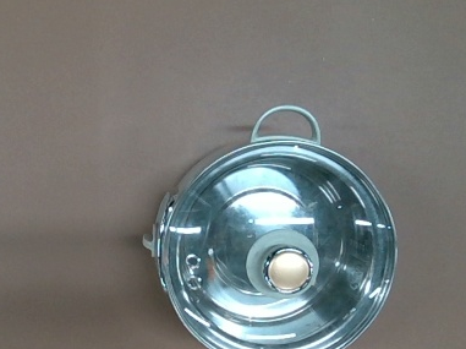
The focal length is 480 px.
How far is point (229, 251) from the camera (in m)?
0.563
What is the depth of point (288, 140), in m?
0.476
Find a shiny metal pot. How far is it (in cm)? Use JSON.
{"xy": [270, 245], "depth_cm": 44.7}
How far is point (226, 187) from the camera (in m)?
0.535
